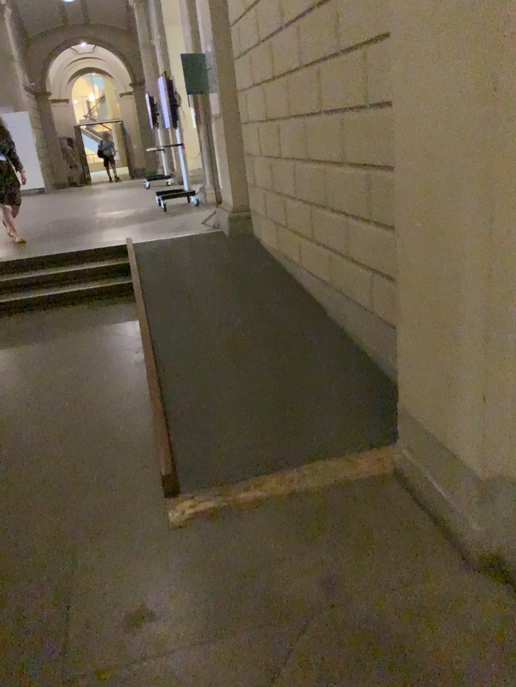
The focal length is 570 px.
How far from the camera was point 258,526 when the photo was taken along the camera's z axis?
217 cm

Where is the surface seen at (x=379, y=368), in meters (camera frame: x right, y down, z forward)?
(0.67, 0.18, 3.14)

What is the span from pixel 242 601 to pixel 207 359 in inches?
70.0

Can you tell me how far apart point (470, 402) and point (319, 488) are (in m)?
0.83

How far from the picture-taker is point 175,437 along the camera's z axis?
2748 mm

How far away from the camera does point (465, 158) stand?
1529 mm

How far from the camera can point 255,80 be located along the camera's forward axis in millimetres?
4773

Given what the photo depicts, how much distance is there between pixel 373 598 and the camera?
1781 millimetres

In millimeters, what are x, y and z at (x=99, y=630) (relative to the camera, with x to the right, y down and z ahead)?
(-492, 923, 1782)

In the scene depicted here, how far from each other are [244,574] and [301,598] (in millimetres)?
223

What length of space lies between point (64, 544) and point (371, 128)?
2.27 meters

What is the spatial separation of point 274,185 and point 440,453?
3.20m

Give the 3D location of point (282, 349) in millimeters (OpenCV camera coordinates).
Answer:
(156, 79, 3498)

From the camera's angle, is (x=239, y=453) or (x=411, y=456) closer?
(x=411, y=456)

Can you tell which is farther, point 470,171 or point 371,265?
point 371,265

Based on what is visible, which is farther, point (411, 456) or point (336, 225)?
point (336, 225)

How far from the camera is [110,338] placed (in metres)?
4.42

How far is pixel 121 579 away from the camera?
198cm

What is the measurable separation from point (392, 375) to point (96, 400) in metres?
1.72

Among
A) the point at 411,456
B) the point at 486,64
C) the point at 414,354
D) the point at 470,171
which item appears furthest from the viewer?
the point at 411,456

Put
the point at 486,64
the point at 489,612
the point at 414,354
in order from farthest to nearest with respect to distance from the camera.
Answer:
1. the point at 414,354
2. the point at 489,612
3. the point at 486,64

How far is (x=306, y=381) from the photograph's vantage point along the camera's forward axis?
3131 mm

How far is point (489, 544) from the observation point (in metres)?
1.84
